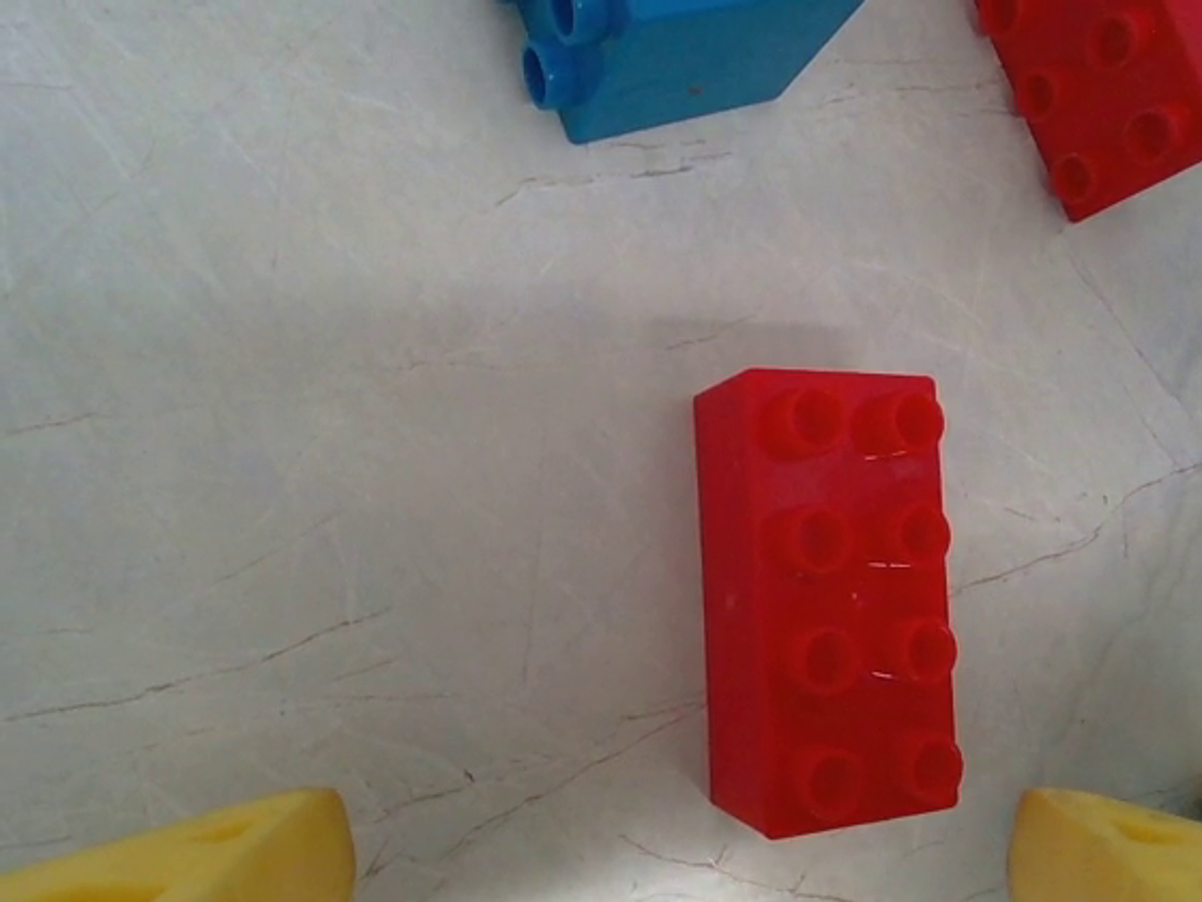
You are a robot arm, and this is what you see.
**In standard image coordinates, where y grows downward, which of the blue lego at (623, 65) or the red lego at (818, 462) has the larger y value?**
the red lego

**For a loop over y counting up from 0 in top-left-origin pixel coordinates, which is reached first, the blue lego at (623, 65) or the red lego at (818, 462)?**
the blue lego

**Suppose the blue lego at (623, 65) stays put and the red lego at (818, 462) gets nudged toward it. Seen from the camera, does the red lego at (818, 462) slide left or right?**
left

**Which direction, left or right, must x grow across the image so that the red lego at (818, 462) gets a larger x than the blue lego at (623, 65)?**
right

